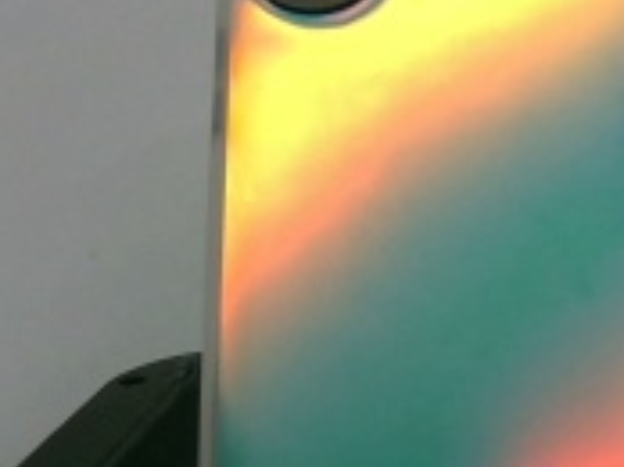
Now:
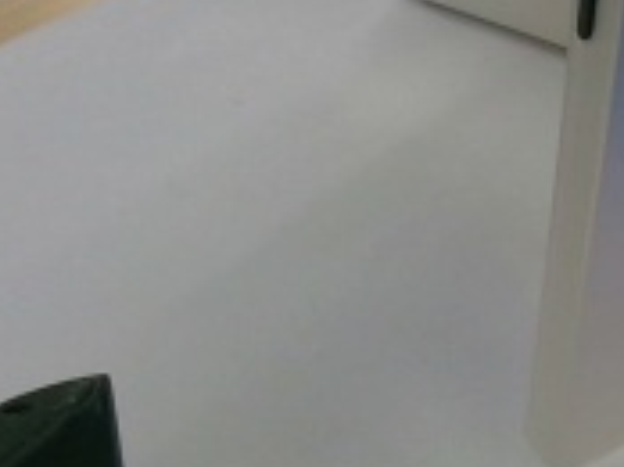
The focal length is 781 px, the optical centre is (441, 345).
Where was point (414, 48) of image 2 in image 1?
out of view
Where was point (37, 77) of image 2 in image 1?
out of view
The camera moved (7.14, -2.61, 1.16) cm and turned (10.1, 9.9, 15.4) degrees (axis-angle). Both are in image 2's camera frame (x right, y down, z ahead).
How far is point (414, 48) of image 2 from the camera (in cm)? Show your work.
Match in image 1: out of view, so can't triangulate
Depth by eye ≈ 34.1 cm
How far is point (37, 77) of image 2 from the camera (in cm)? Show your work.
Match in image 1: out of view, so can't triangulate
Depth by eye ≈ 33.2 cm
